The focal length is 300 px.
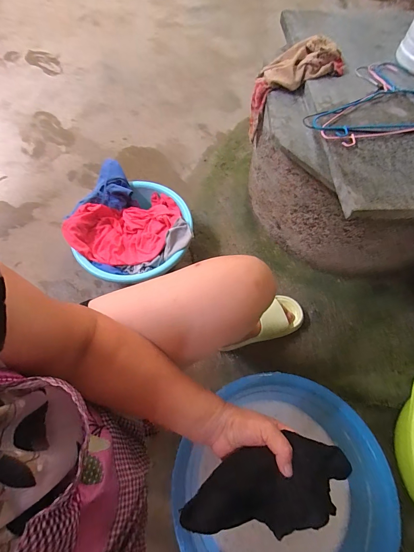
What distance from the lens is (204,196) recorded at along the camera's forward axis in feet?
3.428

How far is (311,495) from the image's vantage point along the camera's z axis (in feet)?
1.119

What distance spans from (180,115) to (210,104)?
143 mm

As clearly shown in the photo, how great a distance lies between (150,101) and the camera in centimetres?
124.7

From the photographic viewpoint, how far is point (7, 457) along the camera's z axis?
171 mm

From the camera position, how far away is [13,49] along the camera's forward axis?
1304 millimetres

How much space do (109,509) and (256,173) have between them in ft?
2.549

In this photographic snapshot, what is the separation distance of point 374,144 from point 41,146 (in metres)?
1.088

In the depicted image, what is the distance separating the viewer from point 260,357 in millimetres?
781

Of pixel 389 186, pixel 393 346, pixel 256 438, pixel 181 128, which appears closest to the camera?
pixel 256 438

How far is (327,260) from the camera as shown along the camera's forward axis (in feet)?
2.606

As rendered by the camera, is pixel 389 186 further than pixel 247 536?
No

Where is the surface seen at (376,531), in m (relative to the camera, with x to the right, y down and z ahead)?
(0.306, 0.462, 0.539)

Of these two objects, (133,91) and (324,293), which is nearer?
(324,293)

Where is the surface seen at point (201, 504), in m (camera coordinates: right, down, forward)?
(-0.006, 0.241, 0.314)

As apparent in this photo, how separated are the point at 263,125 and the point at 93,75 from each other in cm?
97.6

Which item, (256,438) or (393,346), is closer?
(256,438)

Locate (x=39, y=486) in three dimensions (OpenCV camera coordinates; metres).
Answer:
(-0.103, 0.129, 0.183)

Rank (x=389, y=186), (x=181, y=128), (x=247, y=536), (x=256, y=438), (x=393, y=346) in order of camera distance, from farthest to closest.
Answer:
(x=181, y=128)
(x=393, y=346)
(x=247, y=536)
(x=389, y=186)
(x=256, y=438)

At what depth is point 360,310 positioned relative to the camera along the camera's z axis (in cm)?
79.9

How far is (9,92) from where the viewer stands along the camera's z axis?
3.966 feet

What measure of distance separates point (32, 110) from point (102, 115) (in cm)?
28.0

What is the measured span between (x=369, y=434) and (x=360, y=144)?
0.552 m
